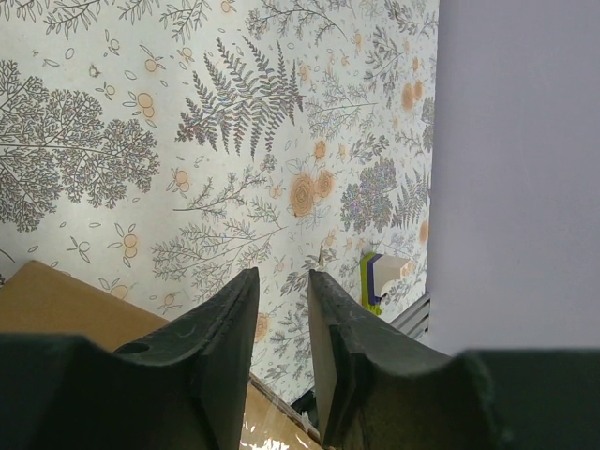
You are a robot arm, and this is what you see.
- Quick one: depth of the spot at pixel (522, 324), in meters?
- 0.692 m
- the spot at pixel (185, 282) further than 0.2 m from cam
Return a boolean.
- true
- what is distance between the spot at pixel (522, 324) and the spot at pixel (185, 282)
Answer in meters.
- 0.614 m
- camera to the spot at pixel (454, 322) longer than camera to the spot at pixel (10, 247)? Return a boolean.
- true
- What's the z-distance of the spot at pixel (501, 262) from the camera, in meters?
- 0.693 m
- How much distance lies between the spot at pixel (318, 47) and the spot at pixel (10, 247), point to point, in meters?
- 0.332 m
